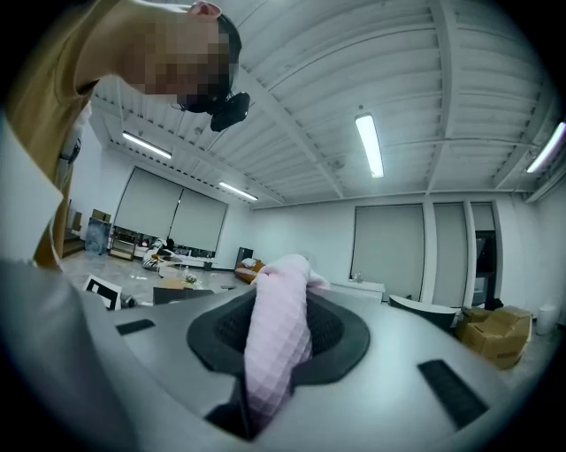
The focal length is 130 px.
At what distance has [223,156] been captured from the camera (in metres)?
2.505

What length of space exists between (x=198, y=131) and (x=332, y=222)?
11.345 ft

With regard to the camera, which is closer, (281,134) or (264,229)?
(281,134)

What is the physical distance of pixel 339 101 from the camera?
1131mm

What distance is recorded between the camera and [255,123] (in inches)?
64.15

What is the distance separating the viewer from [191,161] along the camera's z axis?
2.812 m

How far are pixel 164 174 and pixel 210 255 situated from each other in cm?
317.9

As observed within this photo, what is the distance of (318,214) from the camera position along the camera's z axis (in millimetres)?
3605

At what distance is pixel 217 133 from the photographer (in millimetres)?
1877

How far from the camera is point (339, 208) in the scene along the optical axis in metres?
3.263

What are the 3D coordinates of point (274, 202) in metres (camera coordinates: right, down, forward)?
(-0.271, -0.653, 4.667)

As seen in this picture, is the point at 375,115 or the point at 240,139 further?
the point at 240,139

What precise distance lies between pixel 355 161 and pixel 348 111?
0.984 metres

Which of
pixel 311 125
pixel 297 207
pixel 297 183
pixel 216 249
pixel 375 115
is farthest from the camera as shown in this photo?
pixel 216 249

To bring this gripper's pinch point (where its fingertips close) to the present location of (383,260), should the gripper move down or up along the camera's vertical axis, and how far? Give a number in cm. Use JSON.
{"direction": "down", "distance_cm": 78.6}

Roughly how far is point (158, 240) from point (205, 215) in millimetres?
1760

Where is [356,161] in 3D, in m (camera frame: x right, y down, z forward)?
(1.287, -1.022, 2.022)

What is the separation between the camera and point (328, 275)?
2943 millimetres

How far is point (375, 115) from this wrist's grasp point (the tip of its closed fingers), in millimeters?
2006

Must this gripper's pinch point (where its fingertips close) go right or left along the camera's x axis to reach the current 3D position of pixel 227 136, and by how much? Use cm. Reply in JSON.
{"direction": "left", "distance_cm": 90.6}

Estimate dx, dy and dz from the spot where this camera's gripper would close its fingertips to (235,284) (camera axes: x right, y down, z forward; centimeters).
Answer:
(-132.2, 177.1, 338.1)

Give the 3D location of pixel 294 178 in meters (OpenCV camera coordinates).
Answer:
(0.293, -0.981, 3.000)

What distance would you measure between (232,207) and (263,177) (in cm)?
238.5

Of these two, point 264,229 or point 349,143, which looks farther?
point 264,229

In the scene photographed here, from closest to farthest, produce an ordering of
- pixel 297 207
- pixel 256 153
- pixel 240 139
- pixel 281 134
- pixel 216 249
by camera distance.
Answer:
pixel 281 134
pixel 240 139
pixel 256 153
pixel 297 207
pixel 216 249

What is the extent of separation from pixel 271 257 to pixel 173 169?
4.158 metres

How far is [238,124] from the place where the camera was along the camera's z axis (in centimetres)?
167.9
